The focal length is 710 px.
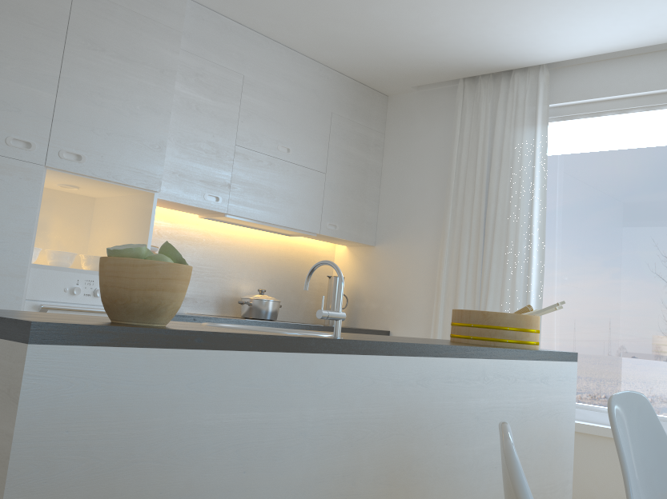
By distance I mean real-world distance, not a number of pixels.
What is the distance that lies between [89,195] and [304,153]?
4.60 feet

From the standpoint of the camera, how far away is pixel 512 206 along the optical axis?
4.39 meters

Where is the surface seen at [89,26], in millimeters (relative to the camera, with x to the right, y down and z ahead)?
(-1136, -1038, 3293)

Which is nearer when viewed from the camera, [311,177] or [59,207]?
[59,207]

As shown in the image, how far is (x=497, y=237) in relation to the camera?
4.43m

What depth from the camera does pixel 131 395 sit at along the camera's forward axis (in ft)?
4.71

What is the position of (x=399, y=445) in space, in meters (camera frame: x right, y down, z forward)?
(0.19, 0.57, 2.10)

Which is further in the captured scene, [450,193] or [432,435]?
[450,193]

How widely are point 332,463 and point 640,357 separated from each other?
269 cm

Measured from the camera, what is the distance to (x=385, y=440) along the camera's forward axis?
205 cm

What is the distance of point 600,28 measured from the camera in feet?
12.4

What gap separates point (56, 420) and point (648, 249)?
11.6 ft

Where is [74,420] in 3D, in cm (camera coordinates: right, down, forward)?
(-48, 31, 135)

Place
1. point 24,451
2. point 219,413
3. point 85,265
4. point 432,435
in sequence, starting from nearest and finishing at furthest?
point 24,451, point 219,413, point 432,435, point 85,265

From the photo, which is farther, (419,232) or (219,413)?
(419,232)

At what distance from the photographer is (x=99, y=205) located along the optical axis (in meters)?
3.93

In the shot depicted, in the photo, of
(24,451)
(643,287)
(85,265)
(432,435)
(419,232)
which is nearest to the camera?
(24,451)

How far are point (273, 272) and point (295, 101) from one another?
1.21m

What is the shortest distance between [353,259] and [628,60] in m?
2.36

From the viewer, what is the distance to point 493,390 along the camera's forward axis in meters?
2.51

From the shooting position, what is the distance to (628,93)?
4.08 m

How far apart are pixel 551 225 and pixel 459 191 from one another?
65cm

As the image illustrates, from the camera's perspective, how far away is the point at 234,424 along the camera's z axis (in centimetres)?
163
